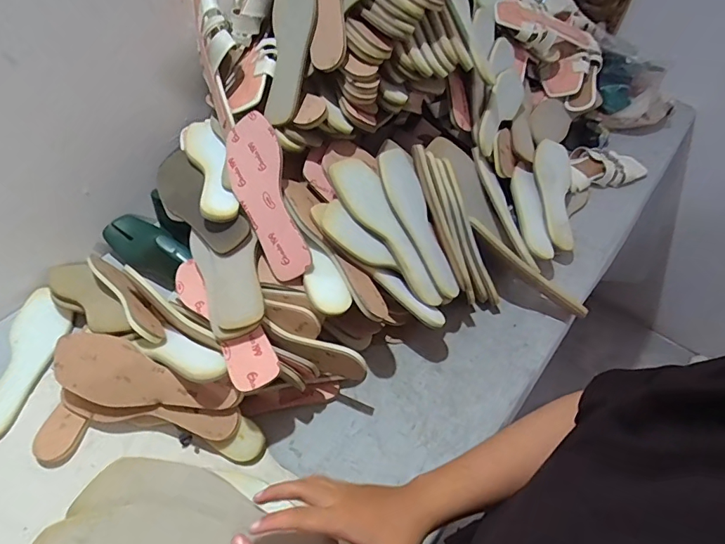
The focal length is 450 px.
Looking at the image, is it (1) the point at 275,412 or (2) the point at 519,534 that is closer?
(2) the point at 519,534

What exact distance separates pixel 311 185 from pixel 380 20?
24.2 centimetres

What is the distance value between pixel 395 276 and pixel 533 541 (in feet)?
1.333

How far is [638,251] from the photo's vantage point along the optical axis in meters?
1.312

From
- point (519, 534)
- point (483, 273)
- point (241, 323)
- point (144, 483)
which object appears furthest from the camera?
point (483, 273)

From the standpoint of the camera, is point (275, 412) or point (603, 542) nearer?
point (603, 542)

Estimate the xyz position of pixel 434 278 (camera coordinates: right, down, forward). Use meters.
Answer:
(0.104, 0.010, 0.649)

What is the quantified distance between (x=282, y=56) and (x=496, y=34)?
396 millimetres

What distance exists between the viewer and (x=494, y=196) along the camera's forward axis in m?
0.744

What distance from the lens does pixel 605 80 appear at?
89.3 cm

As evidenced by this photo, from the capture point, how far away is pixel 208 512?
38.9 centimetres

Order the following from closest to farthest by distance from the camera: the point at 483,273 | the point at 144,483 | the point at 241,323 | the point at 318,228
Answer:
the point at 144,483 < the point at 241,323 < the point at 318,228 < the point at 483,273

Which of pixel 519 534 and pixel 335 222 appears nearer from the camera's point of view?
pixel 519 534

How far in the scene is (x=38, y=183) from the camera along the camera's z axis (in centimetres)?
64.1

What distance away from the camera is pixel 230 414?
56.5 centimetres

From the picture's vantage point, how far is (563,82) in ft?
2.924

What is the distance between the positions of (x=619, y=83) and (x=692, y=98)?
0.692 ft

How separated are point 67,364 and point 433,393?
1.576ft

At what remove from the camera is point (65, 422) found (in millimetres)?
586

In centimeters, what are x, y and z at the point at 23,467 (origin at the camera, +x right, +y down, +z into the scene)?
(-42.5, 24.4, 56.4)

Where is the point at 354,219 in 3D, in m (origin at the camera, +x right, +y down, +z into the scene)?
(-0.011, -0.072, 0.617)

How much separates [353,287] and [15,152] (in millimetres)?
485

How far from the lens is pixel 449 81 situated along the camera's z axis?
2.347 feet
